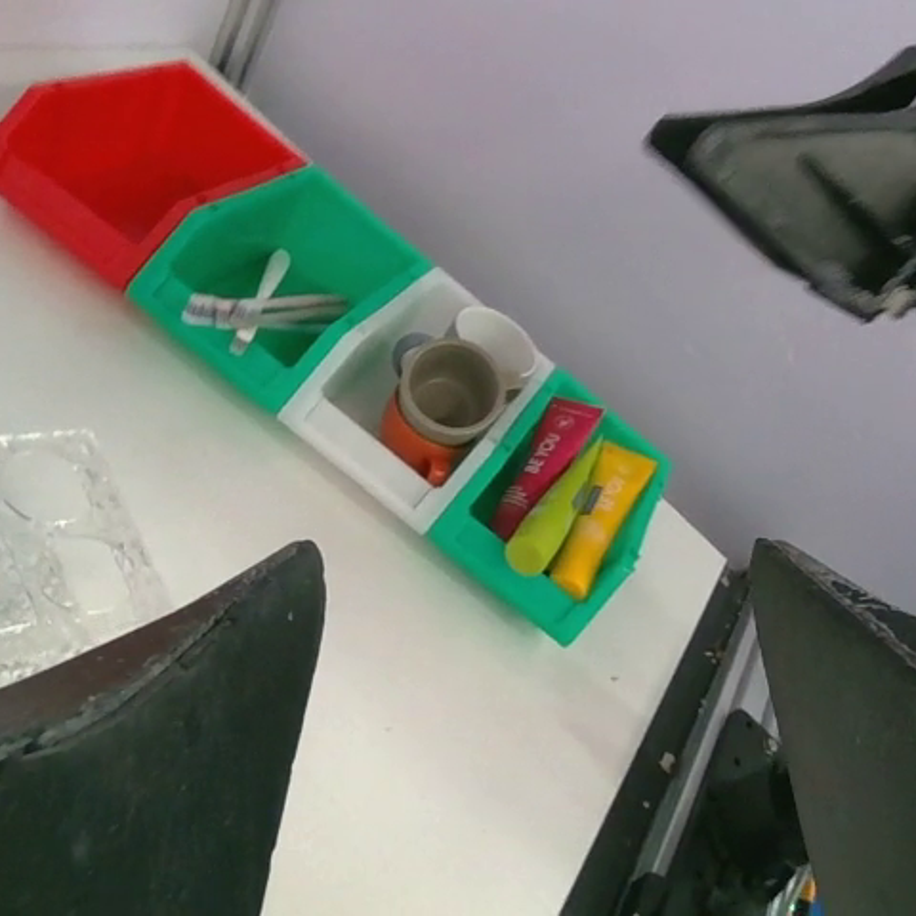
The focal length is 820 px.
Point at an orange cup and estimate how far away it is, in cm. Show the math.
Position in the image: (426, 457)
Edge pixels: (384, 415), (451, 471)
Size in the image = √((451 − 384)² + (471 − 415)²) = 87 px
Physical size ≈ 5.8 cm
Distance from the camera = focal length × physical size ÷ size in the image = 820 × 5.8 ÷ 87 = 54.7 cm
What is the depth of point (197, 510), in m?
0.48
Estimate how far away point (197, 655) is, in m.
0.10
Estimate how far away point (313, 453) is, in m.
0.55
